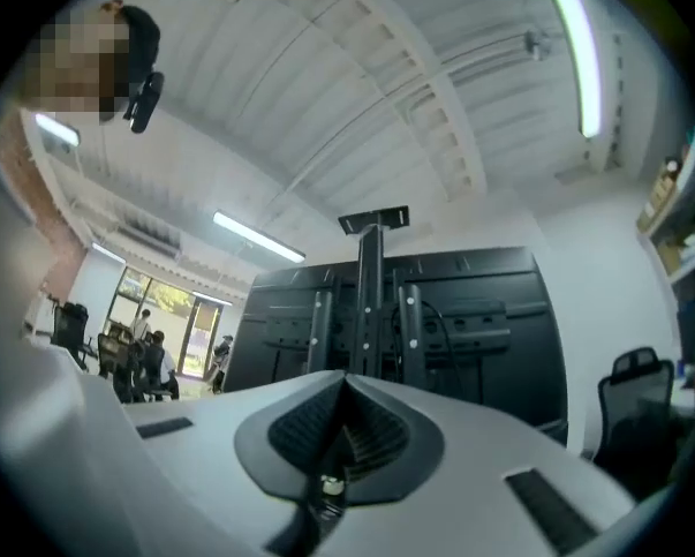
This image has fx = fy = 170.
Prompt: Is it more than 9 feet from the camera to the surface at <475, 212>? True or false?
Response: false

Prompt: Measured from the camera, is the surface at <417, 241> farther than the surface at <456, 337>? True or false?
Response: true

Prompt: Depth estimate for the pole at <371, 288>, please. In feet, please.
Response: 1.5 feet

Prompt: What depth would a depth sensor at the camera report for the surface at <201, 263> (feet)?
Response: 10.8 feet

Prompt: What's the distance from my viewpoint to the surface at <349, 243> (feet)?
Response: 7.6 feet

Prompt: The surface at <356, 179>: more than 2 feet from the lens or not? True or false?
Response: true

